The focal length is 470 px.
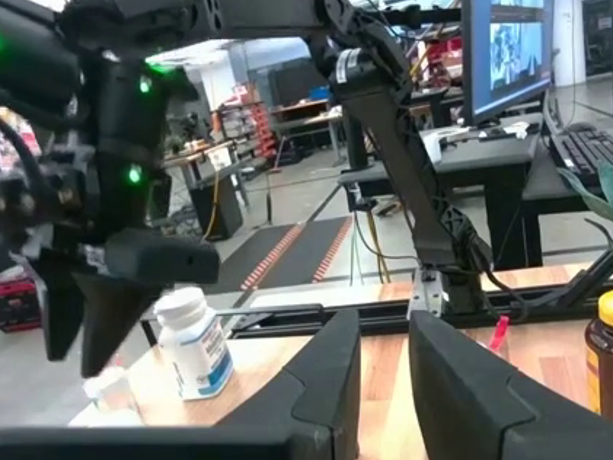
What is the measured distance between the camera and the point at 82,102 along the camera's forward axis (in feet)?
1.054

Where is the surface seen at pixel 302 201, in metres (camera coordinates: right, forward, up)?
(-0.035, 5.030, 0.295)

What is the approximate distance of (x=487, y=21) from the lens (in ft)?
2.962

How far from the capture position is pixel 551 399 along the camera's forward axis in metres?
0.062

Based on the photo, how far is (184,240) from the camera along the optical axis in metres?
0.289

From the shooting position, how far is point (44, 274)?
326mm

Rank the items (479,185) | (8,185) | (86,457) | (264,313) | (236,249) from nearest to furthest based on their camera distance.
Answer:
(86,457) < (8,185) < (264,313) < (479,185) < (236,249)

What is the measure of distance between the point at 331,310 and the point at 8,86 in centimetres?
58.0

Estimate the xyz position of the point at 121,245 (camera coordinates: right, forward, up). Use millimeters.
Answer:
(-106, 279, -9)

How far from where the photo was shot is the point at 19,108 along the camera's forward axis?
0.962ft

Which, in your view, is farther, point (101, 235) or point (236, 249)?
point (236, 249)

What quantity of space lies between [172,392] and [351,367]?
38.1 centimetres

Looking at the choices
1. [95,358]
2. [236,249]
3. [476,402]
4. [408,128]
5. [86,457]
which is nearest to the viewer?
[86,457]

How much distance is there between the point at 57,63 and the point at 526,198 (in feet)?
2.997

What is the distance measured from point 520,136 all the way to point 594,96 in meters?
4.157

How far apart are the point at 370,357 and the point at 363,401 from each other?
0.302ft

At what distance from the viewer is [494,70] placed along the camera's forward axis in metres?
0.965

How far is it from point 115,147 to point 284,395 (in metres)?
0.290

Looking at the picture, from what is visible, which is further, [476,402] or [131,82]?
[131,82]

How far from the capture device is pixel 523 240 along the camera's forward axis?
1033 mm

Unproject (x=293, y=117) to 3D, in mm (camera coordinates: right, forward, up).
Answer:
(-134, 5351, 1257)

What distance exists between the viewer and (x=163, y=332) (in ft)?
1.270

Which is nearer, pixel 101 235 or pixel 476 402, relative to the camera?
pixel 476 402
